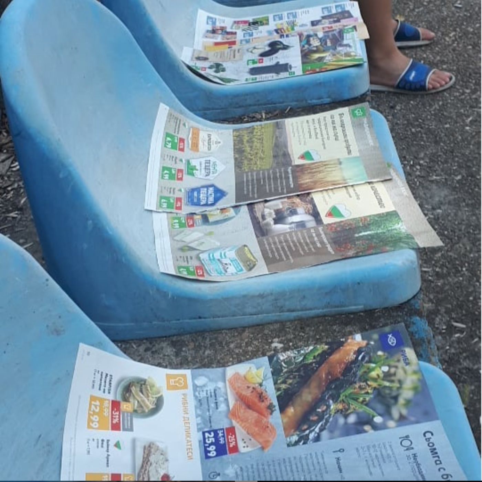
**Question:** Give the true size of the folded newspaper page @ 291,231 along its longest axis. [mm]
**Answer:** 313 millimetres

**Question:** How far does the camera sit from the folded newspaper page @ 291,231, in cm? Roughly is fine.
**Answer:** 126 centimetres

